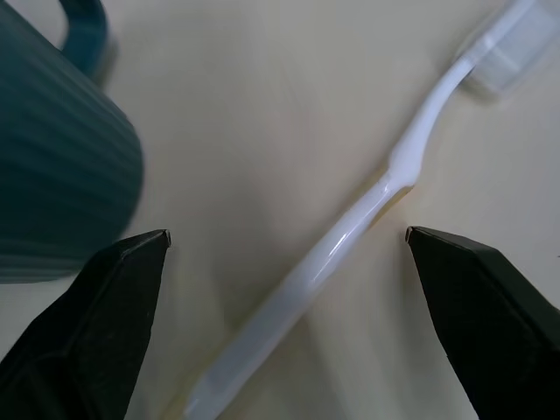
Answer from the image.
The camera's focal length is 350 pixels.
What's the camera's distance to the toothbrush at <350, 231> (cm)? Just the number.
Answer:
10.1
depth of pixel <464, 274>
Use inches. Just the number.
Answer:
2.9
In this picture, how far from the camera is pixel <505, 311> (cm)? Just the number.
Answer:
6.2
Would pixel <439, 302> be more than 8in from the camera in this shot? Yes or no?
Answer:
No
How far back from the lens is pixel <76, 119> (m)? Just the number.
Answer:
0.093
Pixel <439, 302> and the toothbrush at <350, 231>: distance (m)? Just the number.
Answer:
0.030
